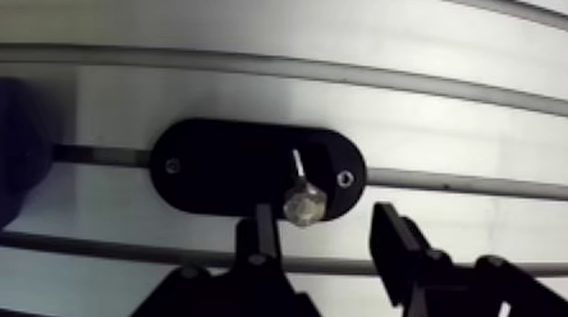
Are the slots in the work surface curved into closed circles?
No, they are long slots running across the surface.
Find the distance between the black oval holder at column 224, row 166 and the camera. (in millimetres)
Approx. 227 millimetres.
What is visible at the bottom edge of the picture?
The dark fingers of a gripper.
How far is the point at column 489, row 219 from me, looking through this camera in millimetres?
Approx. 261 millimetres.
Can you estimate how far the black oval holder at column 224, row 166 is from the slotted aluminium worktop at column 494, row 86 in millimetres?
Approx. 149 millimetres.
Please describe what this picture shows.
A dark gripper is positioned over a pale, slotted metallic surface on which a black, rounded plate with two screws is mounted, with a small key-like metallic item at the plate and a dark object at the left edge.
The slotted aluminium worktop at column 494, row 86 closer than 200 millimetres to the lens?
No.
